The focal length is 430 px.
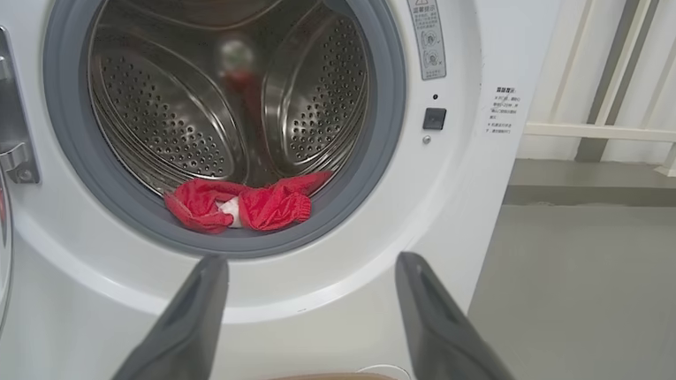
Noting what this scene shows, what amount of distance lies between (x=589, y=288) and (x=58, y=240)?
112.4 cm

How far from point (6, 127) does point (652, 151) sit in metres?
2.025

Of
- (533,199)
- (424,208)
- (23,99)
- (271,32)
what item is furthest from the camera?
(533,199)

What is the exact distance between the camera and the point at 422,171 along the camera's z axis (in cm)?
48.3

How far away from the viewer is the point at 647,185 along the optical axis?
1.581 metres

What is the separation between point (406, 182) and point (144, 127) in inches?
20.70

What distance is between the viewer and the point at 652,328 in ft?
3.078

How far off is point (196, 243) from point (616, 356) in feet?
2.777

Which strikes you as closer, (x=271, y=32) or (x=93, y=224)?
(x=93, y=224)

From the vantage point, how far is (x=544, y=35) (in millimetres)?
429

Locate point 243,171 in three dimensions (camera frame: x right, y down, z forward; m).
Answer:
(-0.181, -0.033, 0.821)

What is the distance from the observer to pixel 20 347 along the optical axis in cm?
45.1

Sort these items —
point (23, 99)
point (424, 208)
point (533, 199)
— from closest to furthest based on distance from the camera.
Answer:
point (23, 99)
point (424, 208)
point (533, 199)

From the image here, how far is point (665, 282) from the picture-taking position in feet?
3.682

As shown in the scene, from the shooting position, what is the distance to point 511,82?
1.450ft

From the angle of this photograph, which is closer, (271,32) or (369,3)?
(369,3)

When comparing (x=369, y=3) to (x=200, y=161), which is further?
(x=200, y=161)

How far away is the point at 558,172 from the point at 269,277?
4.708 ft

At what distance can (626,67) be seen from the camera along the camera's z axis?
1.565m

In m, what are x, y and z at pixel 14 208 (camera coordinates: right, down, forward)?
(-0.322, 0.017, 0.402)

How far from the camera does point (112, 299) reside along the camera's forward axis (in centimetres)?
44.9

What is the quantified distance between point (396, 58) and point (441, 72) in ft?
0.164

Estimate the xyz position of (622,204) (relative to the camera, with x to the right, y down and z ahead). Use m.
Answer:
(1.018, 0.056, 1.577)
